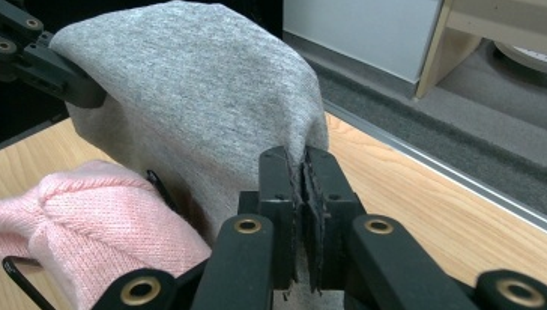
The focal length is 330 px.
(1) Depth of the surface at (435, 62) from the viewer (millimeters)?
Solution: 1298mm, roughly.
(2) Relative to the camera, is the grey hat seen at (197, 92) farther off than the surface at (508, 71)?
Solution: No.
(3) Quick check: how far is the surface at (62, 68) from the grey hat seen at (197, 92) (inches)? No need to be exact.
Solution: 3in
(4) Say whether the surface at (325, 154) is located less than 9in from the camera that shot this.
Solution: Yes.
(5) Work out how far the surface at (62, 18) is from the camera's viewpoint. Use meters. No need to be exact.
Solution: It's roughly 1.05m from the lens.
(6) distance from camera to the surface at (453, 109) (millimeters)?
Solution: Maybe 1333mm.
